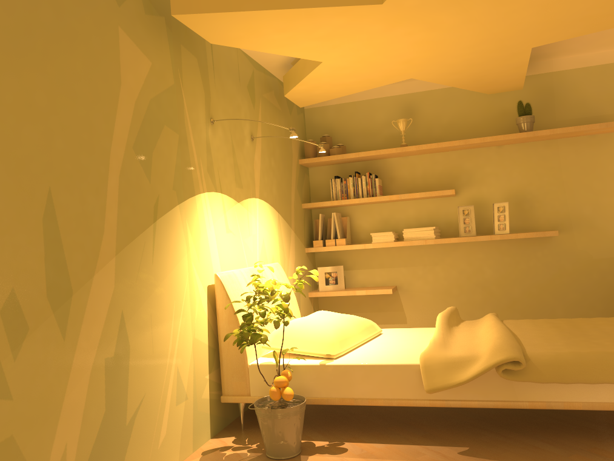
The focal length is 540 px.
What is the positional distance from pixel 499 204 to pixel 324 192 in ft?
5.15

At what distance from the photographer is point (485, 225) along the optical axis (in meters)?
4.66

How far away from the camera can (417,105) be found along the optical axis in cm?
483

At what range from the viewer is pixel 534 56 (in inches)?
173

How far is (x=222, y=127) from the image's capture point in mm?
3366

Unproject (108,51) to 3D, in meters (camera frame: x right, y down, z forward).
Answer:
(-0.86, -0.77, 2.32)

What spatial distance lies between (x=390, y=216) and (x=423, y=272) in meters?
0.58

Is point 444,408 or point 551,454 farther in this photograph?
point 444,408

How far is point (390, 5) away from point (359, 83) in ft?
4.23

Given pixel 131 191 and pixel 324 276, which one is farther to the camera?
pixel 324 276

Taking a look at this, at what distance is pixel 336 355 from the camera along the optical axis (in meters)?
2.91

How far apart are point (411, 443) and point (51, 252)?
1878 mm

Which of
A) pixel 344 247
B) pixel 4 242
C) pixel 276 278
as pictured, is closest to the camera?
pixel 4 242

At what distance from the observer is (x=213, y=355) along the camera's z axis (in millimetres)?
3016

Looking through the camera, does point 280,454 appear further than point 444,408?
No

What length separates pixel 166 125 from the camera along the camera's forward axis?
2.73m

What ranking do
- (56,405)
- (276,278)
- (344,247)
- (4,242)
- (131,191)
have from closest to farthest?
(4,242) → (56,405) → (131,191) → (276,278) → (344,247)

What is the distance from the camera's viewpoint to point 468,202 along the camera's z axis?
15.4 ft

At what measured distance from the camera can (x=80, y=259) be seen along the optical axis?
6.74 feet

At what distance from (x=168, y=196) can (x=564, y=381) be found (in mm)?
2063

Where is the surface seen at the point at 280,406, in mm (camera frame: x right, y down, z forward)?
(-126, 849, 2598)

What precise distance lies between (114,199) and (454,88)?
3433 mm

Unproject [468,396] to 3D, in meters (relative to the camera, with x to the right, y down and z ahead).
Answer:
(0.78, 0.80, 2.61)
